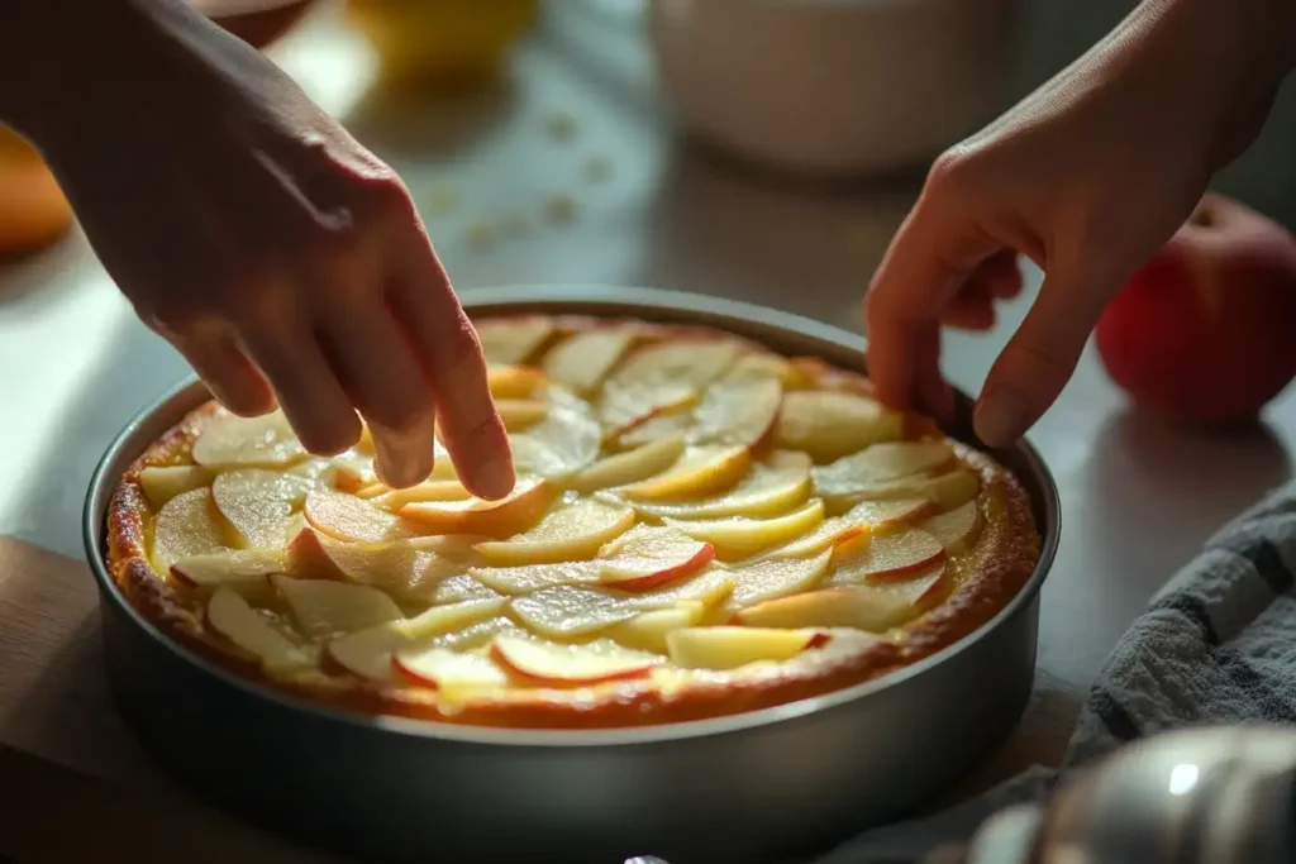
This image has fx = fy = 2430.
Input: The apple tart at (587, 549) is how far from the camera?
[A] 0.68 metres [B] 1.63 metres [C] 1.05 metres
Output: A
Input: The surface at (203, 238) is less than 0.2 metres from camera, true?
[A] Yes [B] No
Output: B
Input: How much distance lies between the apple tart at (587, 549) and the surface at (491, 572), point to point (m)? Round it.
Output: 0.03 metres
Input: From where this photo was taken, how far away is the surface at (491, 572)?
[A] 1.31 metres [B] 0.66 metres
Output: B
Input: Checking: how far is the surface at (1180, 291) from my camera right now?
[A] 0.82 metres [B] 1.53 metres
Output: A
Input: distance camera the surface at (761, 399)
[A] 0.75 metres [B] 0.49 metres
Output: A
